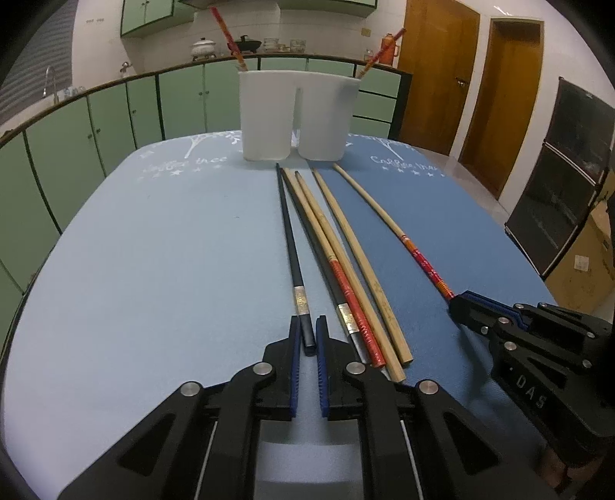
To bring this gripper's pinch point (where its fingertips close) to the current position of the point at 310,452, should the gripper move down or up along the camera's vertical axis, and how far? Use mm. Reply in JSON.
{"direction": "down", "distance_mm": 55}

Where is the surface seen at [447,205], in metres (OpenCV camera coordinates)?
(0.180, -0.071, 0.257)

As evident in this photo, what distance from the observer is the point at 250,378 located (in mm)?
70

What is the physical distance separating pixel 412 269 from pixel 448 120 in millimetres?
2832

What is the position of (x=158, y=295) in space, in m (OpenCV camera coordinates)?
(-0.101, 0.023, 0.136)

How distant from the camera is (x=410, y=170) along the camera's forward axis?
1.048 feet

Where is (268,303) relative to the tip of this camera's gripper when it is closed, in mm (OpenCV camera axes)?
(-23, -9, 11)

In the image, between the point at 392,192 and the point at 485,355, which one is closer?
the point at 485,355

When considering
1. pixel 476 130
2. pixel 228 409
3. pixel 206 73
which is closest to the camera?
pixel 228 409

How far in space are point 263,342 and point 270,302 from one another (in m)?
0.03

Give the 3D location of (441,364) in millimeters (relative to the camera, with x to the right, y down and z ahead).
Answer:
(83, 63, 118)

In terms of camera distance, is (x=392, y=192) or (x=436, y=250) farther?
(x=392, y=192)

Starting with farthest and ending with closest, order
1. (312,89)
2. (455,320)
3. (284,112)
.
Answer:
(284,112), (312,89), (455,320)

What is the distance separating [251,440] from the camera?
0.05 meters

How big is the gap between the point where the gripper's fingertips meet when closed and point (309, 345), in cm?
1.5

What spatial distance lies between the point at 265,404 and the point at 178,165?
32.2 centimetres

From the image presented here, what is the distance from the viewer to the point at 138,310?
0.12 metres

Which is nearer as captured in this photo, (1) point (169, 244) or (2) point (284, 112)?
(1) point (169, 244)

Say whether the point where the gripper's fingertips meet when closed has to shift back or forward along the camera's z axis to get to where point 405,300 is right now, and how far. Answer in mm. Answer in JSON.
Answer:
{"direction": "forward", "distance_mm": 21}

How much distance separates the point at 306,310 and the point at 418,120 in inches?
107.34

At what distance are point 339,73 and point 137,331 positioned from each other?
1.95m

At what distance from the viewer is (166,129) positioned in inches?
64.31

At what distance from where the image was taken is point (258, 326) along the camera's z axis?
0.13 metres

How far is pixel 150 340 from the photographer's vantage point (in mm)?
113

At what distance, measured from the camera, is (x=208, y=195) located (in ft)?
0.72

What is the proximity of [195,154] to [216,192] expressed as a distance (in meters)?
0.14

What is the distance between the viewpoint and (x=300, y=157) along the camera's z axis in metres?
0.30
